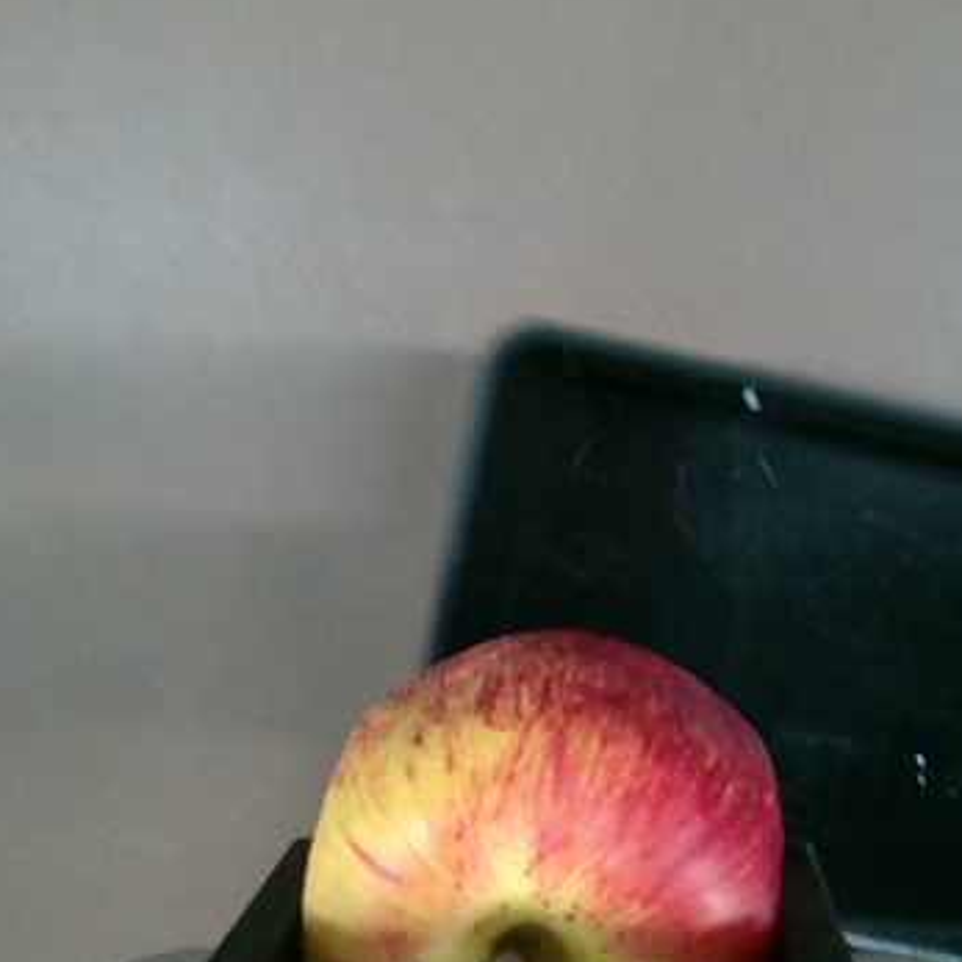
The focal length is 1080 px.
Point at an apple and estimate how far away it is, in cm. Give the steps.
Position in the image: (541, 871)
Endpoints: (303, 903), (777, 903)
Apparent span = 777 − 303 = 474 px
Real span ≈ 5.8 cm
Distance from the camera = focal length × real span / apparent span = 1080 × 5.8 / 474 = 13.2 cm
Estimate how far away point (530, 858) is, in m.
0.12
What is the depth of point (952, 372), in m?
0.35
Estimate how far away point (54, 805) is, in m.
0.39
